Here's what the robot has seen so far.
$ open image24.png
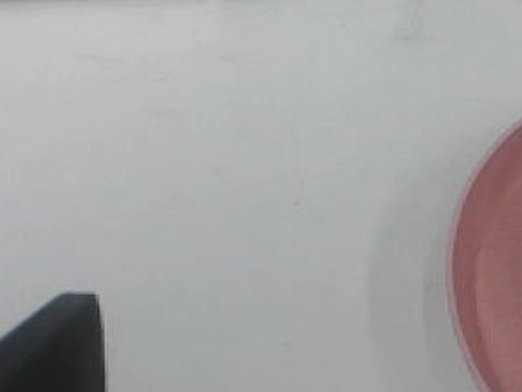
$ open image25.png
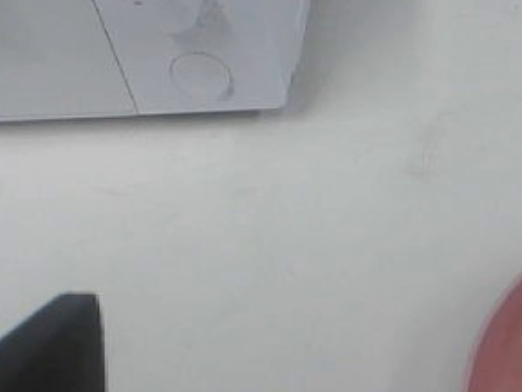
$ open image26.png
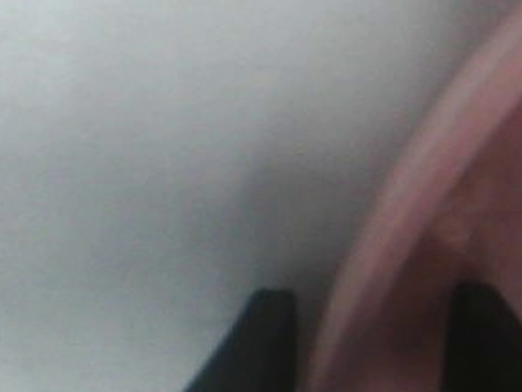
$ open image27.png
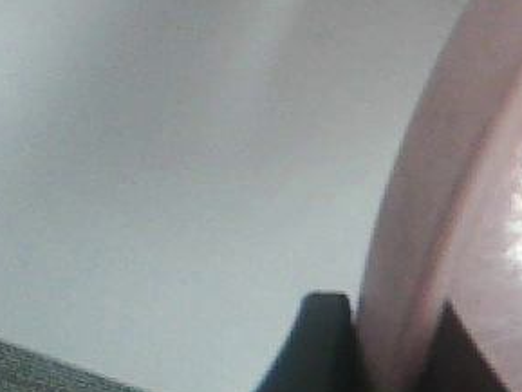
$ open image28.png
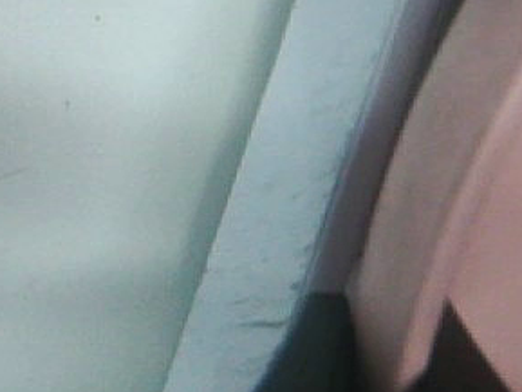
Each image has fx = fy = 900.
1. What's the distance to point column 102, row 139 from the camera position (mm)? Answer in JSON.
{"answer_mm": 165}
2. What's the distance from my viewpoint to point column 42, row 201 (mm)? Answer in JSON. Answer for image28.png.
{"answer_mm": 164}
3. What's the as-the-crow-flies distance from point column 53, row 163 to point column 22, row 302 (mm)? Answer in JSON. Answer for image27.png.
{"answer_mm": 32}
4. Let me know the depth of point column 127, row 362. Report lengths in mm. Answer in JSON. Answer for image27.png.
{"answer_mm": 222}
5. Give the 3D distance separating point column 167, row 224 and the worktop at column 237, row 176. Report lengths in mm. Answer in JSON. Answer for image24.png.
{"answer_mm": 41}
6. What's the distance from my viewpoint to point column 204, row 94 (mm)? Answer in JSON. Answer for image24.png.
{"answer_mm": 489}
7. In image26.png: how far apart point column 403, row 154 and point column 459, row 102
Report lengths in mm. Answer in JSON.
{"answer_mm": 10}
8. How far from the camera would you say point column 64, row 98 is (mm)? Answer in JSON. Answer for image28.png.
{"answer_mm": 159}
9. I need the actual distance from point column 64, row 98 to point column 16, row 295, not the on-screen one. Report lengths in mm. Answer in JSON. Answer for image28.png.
{"answer_mm": 36}
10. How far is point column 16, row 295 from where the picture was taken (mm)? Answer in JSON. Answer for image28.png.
{"answer_mm": 167}
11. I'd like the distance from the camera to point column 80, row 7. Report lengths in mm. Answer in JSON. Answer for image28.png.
{"answer_mm": 156}
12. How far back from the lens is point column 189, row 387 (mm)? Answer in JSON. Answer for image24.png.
{"answer_mm": 387}
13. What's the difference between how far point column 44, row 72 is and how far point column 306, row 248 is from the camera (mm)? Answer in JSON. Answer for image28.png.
{"answer_mm": 22}
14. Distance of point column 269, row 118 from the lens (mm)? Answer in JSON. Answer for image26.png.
{"answer_mm": 110}
